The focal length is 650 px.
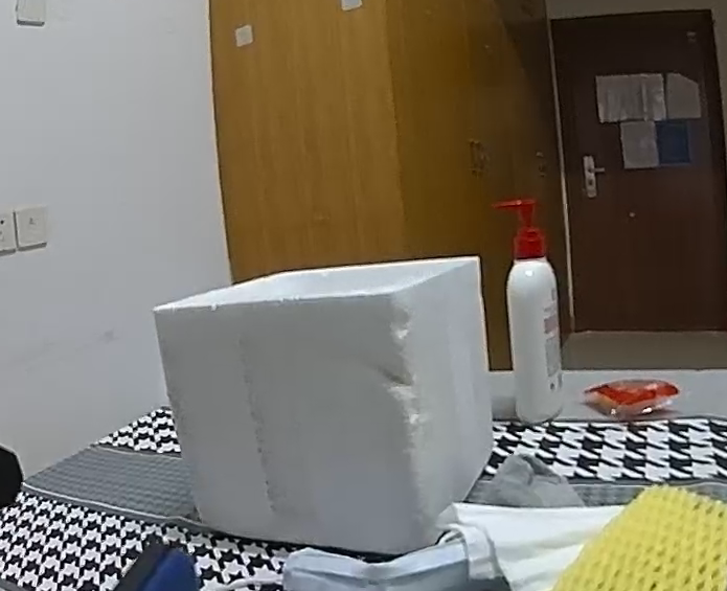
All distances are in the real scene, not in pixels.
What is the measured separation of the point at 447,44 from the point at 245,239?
35.56 inches

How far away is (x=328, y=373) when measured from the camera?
0.351 m

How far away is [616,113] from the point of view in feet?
11.743

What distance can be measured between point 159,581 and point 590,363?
3382 millimetres

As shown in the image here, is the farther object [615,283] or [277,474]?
[615,283]

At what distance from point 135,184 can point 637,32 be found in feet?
10.433

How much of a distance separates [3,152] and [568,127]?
3.314 meters

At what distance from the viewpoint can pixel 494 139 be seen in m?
2.457

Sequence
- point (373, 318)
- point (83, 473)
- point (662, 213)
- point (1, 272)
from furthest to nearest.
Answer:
point (662, 213) → point (1, 272) → point (83, 473) → point (373, 318)

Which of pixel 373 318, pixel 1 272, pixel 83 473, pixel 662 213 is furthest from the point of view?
pixel 662 213

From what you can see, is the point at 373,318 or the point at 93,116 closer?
the point at 373,318

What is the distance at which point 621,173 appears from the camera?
363.3cm

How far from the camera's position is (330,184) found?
172.0 cm

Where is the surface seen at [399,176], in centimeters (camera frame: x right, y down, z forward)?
(8.7, -30.7, 163.3)

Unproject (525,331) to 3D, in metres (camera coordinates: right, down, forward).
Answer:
(0.137, 0.030, 0.532)

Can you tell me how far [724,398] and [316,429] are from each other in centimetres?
39.4

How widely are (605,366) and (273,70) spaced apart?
2.299 metres

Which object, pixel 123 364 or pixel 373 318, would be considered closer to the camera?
pixel 373 318

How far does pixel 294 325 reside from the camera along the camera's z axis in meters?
0.356

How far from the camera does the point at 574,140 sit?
3727 millimetres

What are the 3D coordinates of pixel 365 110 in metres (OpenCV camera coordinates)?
(-0.004, -0.485, 1.635)

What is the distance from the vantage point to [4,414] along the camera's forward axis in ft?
3.885

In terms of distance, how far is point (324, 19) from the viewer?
164.2 cm
